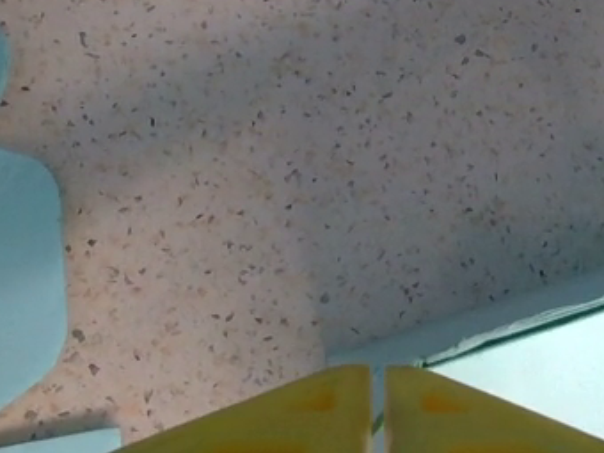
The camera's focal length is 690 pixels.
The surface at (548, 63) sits 25.5 centimetres from the camera.
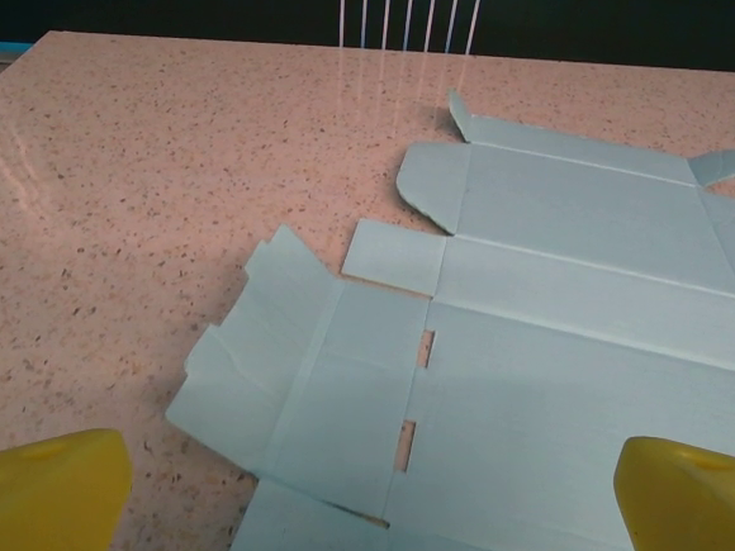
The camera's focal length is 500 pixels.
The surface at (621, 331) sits 22.3 centimetres from the camera.
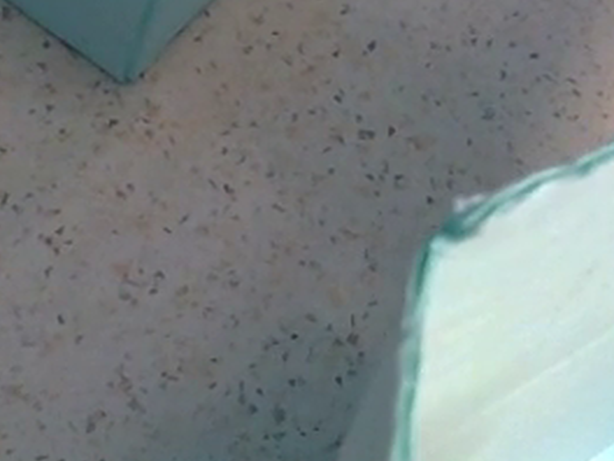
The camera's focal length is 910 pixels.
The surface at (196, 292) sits 22.6 centimetres from the camera.
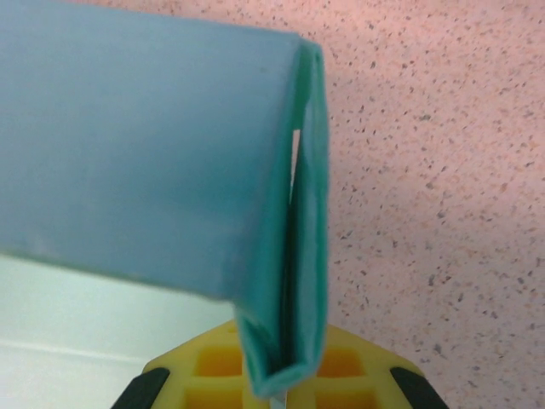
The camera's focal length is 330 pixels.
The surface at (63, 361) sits 13.4 centimetres from the camera.
